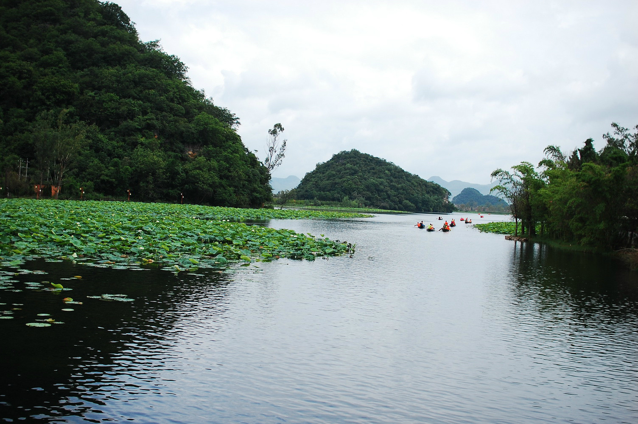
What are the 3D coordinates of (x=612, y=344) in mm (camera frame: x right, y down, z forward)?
(5181, 2345, 7918)

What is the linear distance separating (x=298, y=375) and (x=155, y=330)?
2605mm

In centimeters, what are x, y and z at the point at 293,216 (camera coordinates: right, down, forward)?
(-264, 51, 4703)

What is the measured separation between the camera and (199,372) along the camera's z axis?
5.58 m

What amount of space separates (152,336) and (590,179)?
21.3 meters

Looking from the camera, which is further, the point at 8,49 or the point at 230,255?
the point at 8,49

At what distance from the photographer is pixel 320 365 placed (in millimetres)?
6129

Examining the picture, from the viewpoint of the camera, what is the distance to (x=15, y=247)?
12.1 m

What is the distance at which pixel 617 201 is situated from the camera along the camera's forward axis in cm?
2119

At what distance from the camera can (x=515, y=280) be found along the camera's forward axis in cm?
1451

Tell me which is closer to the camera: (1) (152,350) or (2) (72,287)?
(1) (152,350)

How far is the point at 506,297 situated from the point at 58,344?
33.5ft

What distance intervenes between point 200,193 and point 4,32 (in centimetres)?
3758

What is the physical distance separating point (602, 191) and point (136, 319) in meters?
21.7

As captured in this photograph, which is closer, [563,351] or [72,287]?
[563,351]

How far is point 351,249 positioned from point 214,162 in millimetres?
39772

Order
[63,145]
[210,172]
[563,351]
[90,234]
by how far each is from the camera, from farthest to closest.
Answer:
[210,172], [63,145], [90,234], [563,351]

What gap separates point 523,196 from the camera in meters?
31.8

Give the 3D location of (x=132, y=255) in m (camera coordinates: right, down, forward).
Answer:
(-5.28, 1.22, 12.75)

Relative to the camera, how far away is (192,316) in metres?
7.86

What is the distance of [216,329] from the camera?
7297mm

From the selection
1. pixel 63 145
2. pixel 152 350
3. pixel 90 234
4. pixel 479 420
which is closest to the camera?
pixel 479 420

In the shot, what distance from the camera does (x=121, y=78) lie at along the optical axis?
57906 mm
